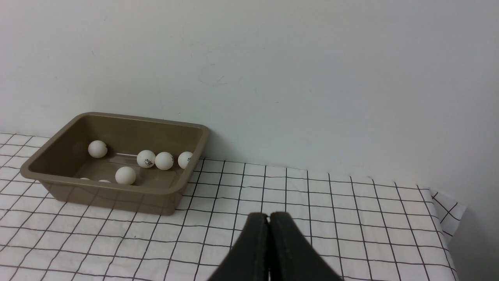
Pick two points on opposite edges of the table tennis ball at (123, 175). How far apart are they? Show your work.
Physical span ≈ 4.0 cm
Edges: (115, 175), (135, 175)
Apparent span = 135 − 115 = 20 px
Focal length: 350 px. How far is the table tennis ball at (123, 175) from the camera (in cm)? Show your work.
Distance from the camera = focal length × physical span ÷ apparent span = 350 × 4.0 ÷ 20 = 70.0 cm
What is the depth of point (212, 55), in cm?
67.8
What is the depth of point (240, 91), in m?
0.714
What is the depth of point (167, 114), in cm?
78.0
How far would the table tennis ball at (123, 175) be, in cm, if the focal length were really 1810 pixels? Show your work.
Distance from the camera = focal length × physical span ÷ apparent span = 1810 × 4.0 ÷ 20 = 362.0 cm
